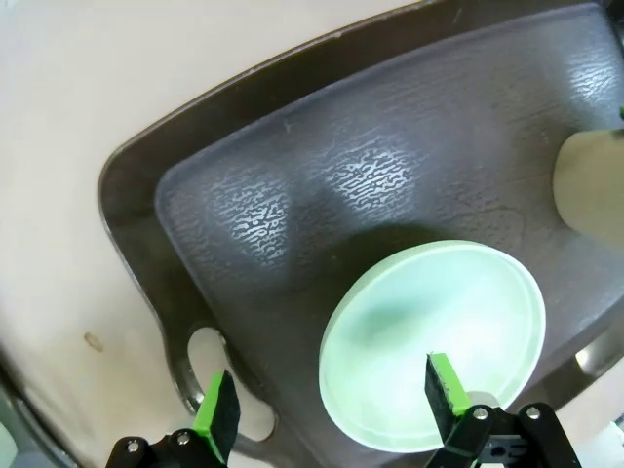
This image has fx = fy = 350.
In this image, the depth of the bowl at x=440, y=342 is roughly 15.4 cm.
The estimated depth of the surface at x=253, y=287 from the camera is 17.5 cm.
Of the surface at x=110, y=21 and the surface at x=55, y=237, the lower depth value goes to the surface at x=110, y=21.
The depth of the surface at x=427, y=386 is 12.3 cm.
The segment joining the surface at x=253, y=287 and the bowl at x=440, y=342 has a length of 9.5 cm.
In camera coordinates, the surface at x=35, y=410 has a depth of 18.1 cm.
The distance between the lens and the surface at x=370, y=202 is 16.8 cm.
